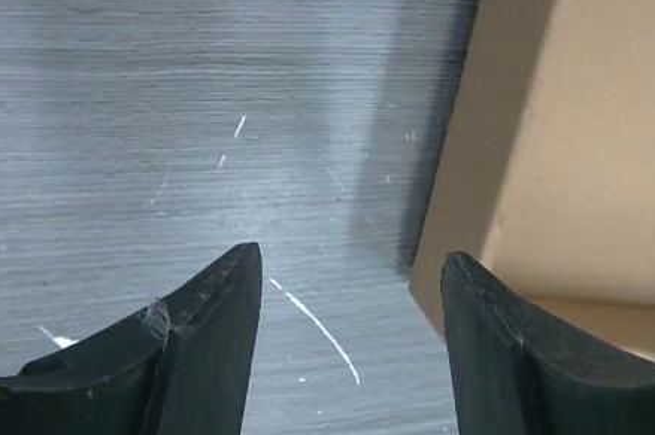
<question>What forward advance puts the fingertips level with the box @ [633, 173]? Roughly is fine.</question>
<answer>About 12 centimeters along the axis.</answer>
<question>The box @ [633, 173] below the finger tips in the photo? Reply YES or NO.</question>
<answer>NO.</answer>
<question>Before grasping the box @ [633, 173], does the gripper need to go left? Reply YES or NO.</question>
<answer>NO</answer>
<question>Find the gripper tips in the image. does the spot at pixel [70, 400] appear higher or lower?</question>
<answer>In the image, the spot at pixel [70, 400] appears lower than the gripper tips.</answer>
